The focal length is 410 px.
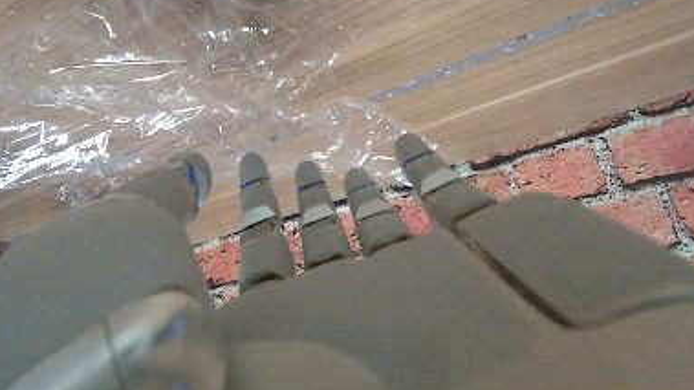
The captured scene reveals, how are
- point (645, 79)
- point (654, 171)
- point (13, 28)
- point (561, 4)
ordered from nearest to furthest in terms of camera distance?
point (13, 28) < point (561, 4) < point (645, 79) < point (654, 171)

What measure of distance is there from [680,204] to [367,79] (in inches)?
16.59

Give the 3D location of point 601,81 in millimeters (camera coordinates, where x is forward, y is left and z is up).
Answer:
(437, -233, 101)

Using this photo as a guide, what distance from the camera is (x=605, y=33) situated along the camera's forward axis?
0.344 metres

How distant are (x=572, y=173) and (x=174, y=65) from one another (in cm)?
50.4

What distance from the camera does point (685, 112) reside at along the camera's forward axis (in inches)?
21.53

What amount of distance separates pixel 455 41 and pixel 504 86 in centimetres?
11.6

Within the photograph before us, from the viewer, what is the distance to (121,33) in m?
0.180

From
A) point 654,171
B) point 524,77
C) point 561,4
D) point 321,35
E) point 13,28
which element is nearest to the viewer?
point 13,28

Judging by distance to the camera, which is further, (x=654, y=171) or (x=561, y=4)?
(x=654, y=171)

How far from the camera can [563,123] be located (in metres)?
0.531

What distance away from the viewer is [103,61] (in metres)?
0.188

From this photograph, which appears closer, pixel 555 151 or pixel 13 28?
pixel 13 28

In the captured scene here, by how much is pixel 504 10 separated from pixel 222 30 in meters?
0.177

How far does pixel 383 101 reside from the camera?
0.345 meters

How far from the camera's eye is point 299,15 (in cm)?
21.5

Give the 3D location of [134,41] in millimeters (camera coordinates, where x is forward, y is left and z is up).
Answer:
(185, 107, 71)

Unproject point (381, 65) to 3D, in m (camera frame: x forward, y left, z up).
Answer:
(0.288, -0.021, 0.083)

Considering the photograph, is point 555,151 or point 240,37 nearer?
point 240,37

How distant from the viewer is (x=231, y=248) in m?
0.629

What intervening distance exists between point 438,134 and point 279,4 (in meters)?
0.284

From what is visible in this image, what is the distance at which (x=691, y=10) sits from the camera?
1.140ft

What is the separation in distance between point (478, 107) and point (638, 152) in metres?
0.251
